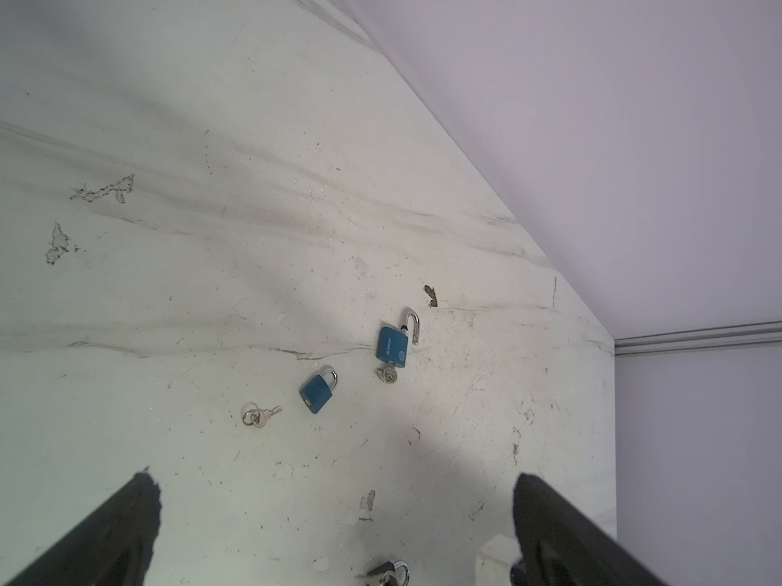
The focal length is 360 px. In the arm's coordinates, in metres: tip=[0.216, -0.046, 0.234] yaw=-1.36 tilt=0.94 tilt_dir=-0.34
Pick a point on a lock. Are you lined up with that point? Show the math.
Lock: pixel (316, 394)
Where the gripper would land if lowered vertically: (162, 442)
Gap right in the picture ≈ 0.127 m
Gap up in the picture ≈ 0.033 m
Picture right, in the arm's axes = (cos(yaw), sin(yaw)) = (cos(-1.36), sin(-1.36)) = (0.209, -0.978)
Picture up, in the arm's axes = (-sin(yaw), cos(yaw)) = (0.978, 0.209)
Move = gap right × picture right + gap up × picture up = 0.127 × (0.209, -0.978) + 0.033 × (0.978, 0.209) = (0.059, -0.117) m
New position = tip + move = (0.216, -0.046) + (0.059, -0.117) = (0.275, -0.163) m
Length of the move = √(0.059² + (-0.117)²) = 0.131 m
Lined up (within 0.02 m)? 0.131 ≥ 0.02, so no
